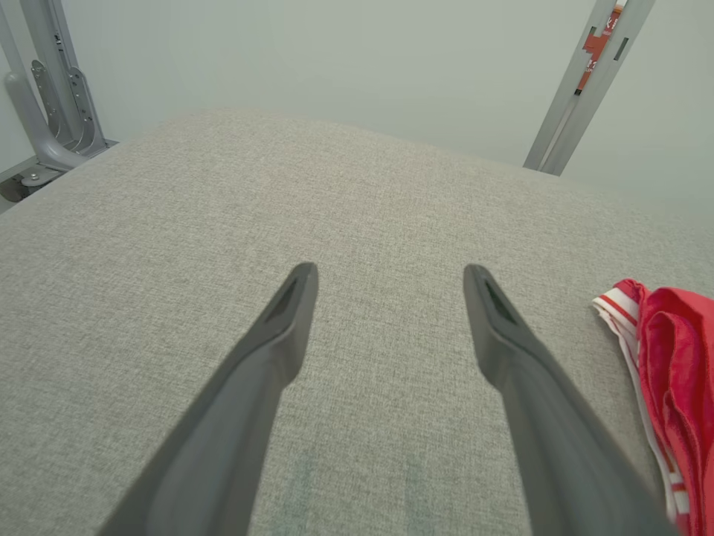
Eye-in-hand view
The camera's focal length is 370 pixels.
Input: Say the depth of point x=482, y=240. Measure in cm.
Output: 28.0 centimetres
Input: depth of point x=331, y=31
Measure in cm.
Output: 63.4 centimetres
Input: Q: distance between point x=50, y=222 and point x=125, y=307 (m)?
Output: 0.112 metres
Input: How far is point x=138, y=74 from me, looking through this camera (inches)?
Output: 30.4 inches
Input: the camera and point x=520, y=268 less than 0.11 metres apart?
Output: no
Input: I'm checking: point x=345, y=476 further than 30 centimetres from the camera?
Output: no
